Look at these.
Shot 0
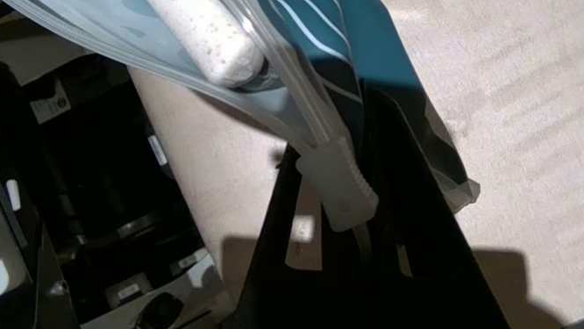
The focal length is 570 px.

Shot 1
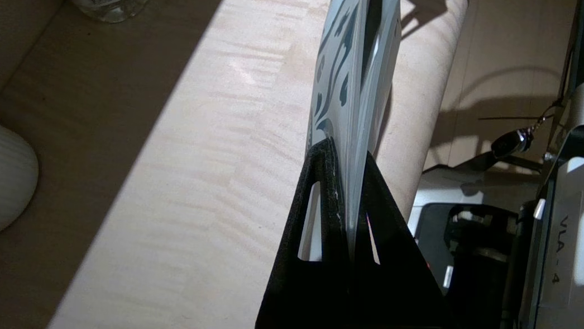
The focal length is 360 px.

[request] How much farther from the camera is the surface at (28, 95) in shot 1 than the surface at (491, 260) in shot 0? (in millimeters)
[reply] 103
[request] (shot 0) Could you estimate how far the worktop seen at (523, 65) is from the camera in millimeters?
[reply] 211
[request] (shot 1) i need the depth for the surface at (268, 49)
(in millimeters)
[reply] 304
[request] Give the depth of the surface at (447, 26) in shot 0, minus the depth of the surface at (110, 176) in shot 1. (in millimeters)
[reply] -69
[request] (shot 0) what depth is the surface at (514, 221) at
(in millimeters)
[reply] 213
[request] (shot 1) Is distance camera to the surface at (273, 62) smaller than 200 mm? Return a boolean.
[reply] false
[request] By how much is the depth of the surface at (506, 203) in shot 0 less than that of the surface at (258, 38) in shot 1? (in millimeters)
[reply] 96
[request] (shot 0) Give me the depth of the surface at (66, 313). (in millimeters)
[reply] 377
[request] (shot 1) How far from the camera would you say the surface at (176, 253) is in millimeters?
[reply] 256
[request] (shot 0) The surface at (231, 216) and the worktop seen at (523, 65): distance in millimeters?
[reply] 127
